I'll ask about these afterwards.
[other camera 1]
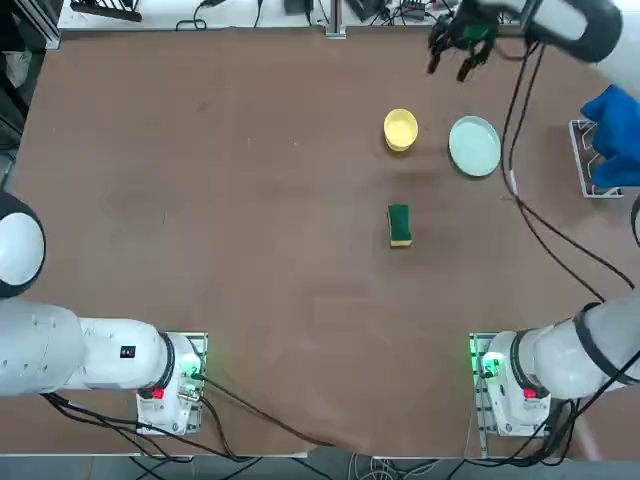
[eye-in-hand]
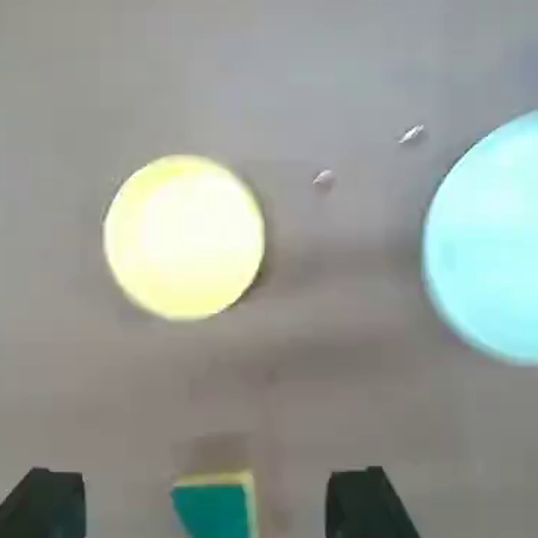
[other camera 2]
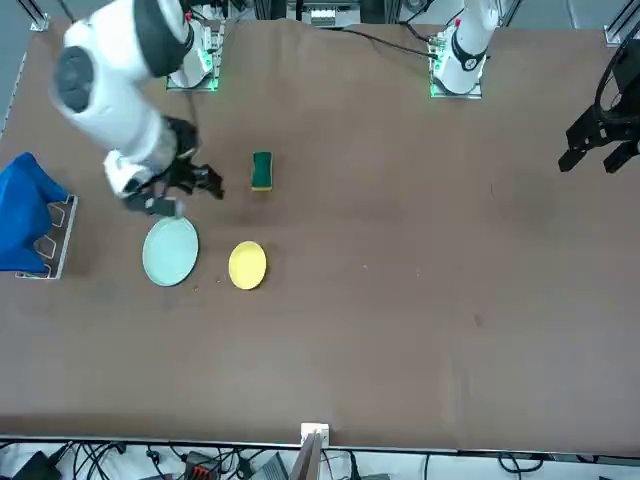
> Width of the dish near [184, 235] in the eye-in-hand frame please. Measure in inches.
4.8 inches, roughly.
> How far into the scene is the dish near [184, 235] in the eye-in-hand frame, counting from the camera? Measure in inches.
Estimated at 18.1 inches.
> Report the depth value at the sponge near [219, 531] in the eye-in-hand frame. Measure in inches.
19.4 inches, roughly.
